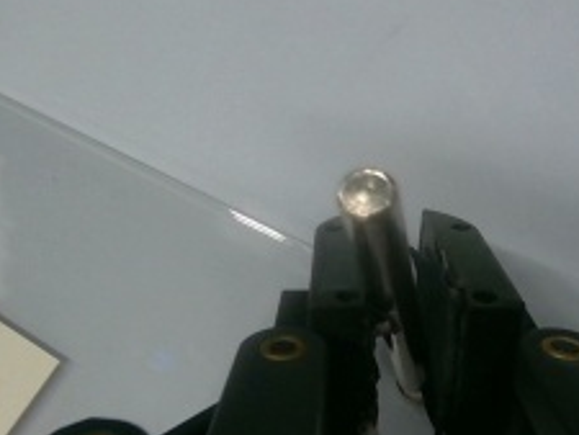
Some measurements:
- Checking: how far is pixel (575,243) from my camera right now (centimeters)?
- Approximately 11.7 centimeters.
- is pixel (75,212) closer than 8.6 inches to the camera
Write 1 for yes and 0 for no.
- 1
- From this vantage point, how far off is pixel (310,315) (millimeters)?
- It's about 78 millimeters away.
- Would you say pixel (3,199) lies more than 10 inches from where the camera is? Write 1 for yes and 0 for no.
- 0
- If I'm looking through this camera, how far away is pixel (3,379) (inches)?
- Somewhere near 5.6 inches.
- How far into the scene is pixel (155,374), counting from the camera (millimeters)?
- Its depth is about 131 millimeters.
